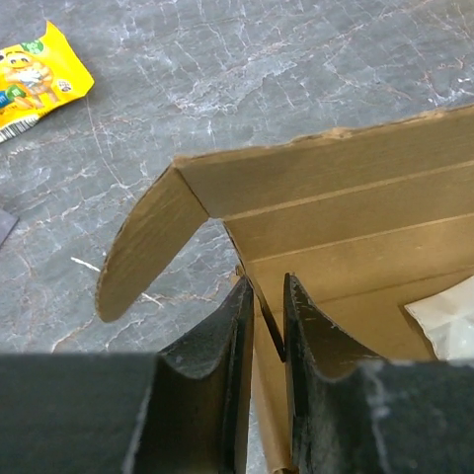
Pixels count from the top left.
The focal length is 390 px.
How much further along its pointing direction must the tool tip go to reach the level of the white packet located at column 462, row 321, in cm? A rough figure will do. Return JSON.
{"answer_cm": 3}
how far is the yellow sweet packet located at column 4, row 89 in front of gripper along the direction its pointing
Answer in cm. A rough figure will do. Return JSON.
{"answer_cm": 16}
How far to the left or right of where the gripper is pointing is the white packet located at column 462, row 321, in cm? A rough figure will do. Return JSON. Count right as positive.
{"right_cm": 11}
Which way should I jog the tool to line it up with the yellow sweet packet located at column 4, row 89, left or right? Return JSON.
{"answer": "left"}
